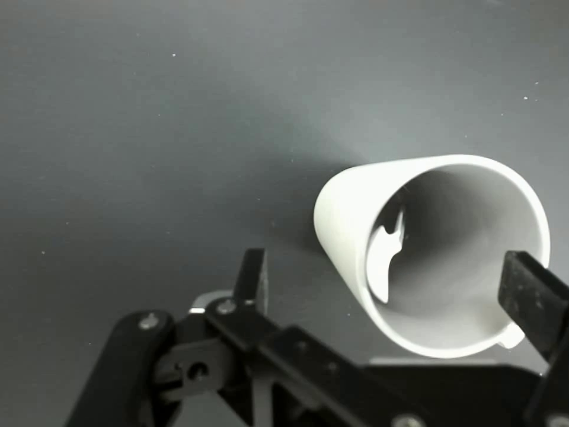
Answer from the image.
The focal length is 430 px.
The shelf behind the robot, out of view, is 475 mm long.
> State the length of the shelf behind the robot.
The shelf is 475 mm long.
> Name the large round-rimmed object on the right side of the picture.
A cup or mug
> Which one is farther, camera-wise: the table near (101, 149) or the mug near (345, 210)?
the table
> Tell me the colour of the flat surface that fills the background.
The surface is dark grey.
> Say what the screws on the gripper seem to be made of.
The screws seem to be made of metal.
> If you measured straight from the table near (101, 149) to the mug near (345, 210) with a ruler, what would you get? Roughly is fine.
about 0.16 meters
